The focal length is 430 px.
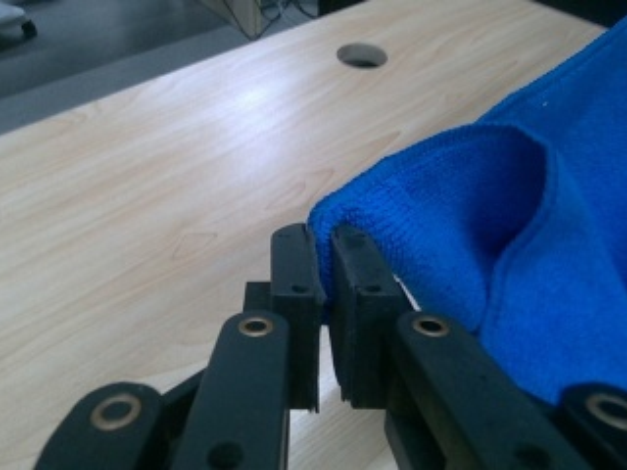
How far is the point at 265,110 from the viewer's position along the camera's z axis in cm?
35.1

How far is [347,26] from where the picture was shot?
45.5cm

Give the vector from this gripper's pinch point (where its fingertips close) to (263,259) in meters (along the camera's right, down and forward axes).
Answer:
(-0.030, 0.007, 0.142)

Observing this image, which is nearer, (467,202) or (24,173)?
(467,202)

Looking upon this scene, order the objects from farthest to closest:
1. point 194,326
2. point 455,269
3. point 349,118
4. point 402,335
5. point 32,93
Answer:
point 32,93 > point 349,118 > point 194,326 > point 455,269 > point 402,335

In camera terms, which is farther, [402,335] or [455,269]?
[455,269]

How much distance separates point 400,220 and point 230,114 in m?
0.25

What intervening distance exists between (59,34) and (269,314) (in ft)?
6.26

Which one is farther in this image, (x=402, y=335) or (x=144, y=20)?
(x=144, y=20)

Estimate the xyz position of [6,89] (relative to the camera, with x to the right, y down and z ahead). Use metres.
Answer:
(-1.007, -0.480, 1.301)

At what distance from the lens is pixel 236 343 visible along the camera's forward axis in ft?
0.22

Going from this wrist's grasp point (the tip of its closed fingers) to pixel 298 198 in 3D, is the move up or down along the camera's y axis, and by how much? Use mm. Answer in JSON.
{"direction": "up", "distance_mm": 32}

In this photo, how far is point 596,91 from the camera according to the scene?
0.21 m

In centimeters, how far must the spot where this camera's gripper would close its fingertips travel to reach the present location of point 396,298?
4.0

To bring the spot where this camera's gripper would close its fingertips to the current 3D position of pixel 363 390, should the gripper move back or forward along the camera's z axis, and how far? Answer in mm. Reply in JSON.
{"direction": "back", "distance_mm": 32}

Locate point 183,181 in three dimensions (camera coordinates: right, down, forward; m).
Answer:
(-0.092, -0.038, 0.293)

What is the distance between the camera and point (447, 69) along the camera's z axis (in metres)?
0.41

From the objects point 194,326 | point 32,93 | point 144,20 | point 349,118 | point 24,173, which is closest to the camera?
point 194,326

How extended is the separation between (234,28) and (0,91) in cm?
86.5

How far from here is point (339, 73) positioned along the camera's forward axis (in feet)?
1.29

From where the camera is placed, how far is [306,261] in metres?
0.09

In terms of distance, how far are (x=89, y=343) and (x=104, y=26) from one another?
178.0cm

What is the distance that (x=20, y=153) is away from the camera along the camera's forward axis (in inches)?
11.72

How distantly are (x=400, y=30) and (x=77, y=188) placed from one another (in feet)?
1.18

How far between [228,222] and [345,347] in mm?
201

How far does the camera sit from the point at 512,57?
43.1 cm

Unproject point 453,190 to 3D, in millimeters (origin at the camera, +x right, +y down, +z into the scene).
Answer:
(44, -14, 138)
